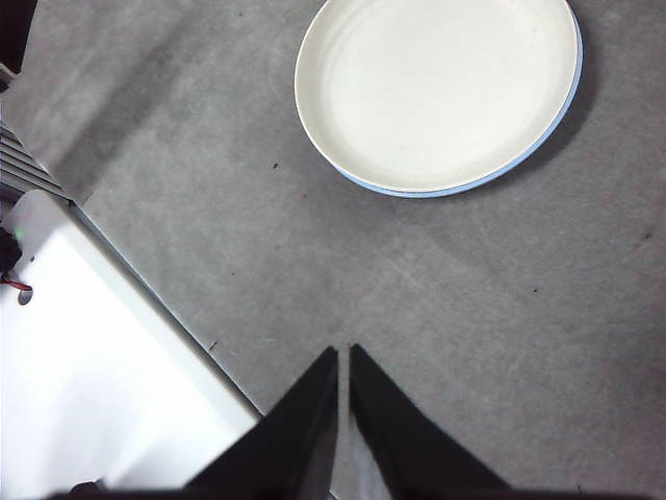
From where the camera is, is the spot at pixel x=648, y=422 the more distant one compared to the spot at pixel x=445, y=68? Answer in JSON.
Answer:
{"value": false}
How far does the blue plate seen at x=566, y=98 lie from the point of view of this shot? In millimetres, please. Answer in JSON.
Answer:
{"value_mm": 303}
Give me the depth of the point seen at x=437, y=303. In millimetres, please. Answer in JSON.
Answer:
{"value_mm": 322}
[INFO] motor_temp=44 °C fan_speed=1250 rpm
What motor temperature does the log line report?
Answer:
The log line reports a motor temperature of 44 °C.
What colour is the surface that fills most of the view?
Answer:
Grey
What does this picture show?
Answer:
A round, cream-coloured dish with a blue outer edge sits on a grey surface, with a white panel at the lower left and dark gripper fingers at the bottom.
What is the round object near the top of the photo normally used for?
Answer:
Holding or serving food
what depth is the spot at pixel x=257, y=141 at
In millimetres, please. Answer in JSON.
Answer:
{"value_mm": 418}
